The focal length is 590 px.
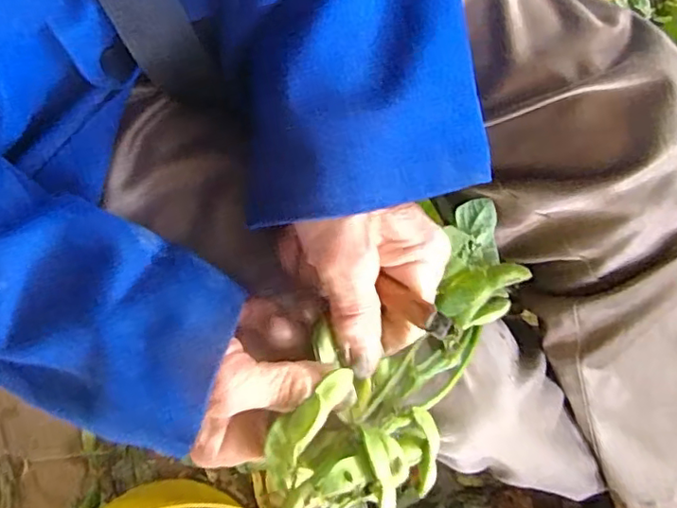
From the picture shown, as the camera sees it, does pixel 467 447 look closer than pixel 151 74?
No

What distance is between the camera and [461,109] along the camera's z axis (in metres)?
0.28

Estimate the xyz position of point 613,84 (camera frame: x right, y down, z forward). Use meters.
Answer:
(0.135, -0.085, 0.290)

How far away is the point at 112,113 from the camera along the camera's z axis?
28.9cm

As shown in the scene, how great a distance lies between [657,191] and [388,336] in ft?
0.50

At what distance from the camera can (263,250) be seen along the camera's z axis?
1.040ft

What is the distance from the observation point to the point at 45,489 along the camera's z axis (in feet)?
2.01

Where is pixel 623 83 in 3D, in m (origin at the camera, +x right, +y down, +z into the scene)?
(0.139, -0.085, 0.289)

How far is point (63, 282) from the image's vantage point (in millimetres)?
239

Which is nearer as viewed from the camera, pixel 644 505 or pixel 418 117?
pixel 418 117

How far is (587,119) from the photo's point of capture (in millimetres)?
303

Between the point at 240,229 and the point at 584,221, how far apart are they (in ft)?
0.61

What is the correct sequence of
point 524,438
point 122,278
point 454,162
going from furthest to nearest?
point 524,438, point 454,162, point 122,278

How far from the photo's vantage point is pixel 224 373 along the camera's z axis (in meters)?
0.24

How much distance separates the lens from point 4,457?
61.0 centimetres

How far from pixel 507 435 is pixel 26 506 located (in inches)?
20.16

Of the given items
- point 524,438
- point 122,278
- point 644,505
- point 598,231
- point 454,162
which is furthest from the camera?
point 644,505

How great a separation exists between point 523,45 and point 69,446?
588 mm

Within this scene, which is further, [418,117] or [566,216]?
[566,216]

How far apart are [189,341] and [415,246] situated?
10.6 cm

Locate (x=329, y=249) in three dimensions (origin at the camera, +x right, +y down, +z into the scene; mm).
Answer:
(-5, -3, 248)

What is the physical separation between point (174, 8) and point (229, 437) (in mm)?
196

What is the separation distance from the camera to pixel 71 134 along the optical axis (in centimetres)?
28.4
